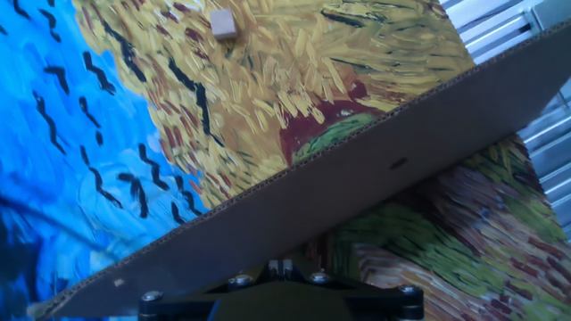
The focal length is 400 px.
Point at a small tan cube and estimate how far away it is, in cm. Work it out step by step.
Position in the image: (225, 31)
Opposite edges: (211, 27), (234, 22)
Apparent size = √((234 − 211)² + (27 − 22)²) = 24 px
Physical size ≈ 3.0 cm
Distance = focal length × physical size / apparent size = 400 × 3.0 / 24 = 50.0 cm
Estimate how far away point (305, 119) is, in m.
0.567
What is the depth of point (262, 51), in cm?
56.1
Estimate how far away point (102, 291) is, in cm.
34.3
